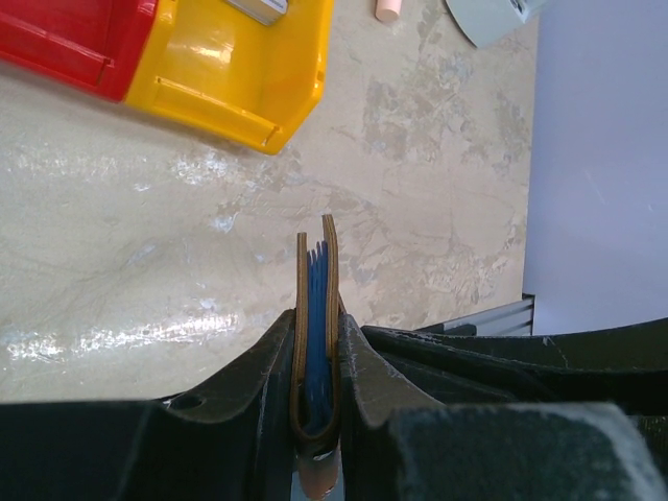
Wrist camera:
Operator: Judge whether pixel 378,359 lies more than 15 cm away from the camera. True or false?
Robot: false
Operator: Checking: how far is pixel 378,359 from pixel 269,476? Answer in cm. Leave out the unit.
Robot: 3.7
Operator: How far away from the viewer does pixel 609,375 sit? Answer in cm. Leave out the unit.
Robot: 11.1
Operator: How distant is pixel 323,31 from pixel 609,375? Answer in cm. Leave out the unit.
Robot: 29.0
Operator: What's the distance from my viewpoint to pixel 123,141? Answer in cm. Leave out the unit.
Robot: 29.2
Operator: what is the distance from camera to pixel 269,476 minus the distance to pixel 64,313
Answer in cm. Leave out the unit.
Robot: -20.5
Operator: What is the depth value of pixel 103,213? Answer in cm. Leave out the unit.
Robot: 28.8
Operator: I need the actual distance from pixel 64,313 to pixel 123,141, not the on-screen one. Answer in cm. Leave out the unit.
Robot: 12.8
